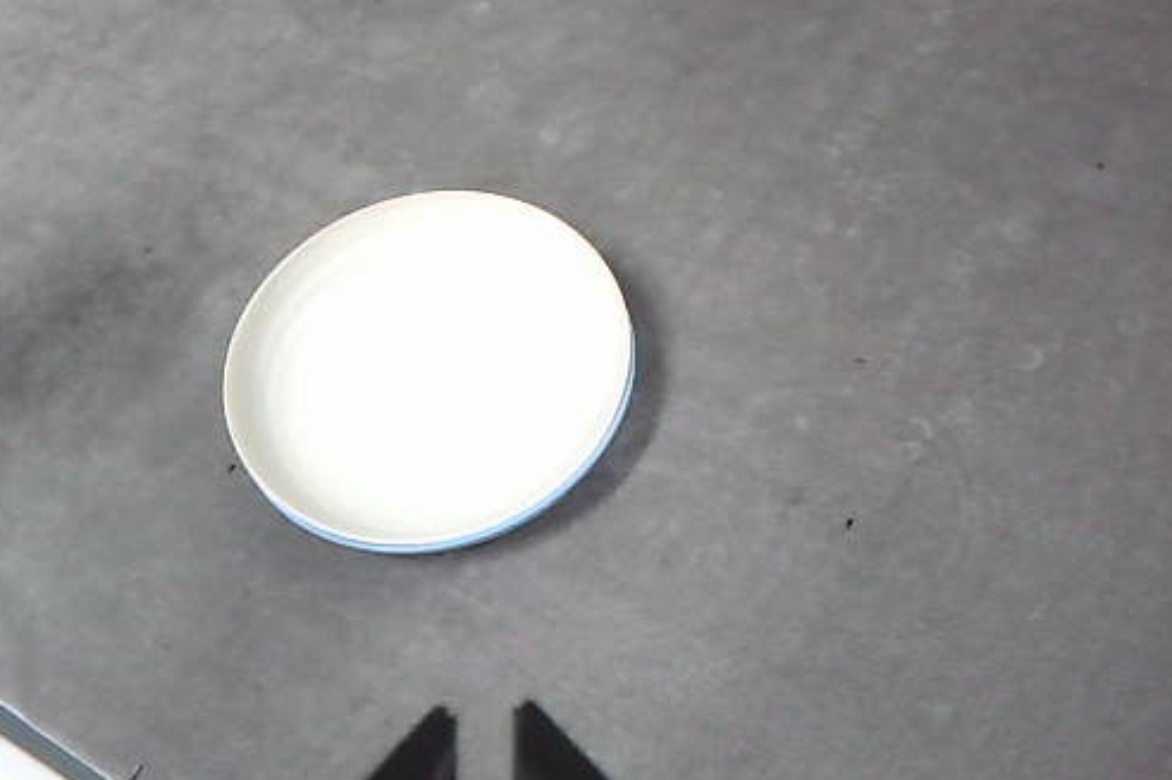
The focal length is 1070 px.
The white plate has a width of 21 cm.
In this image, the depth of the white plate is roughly 55 cm.
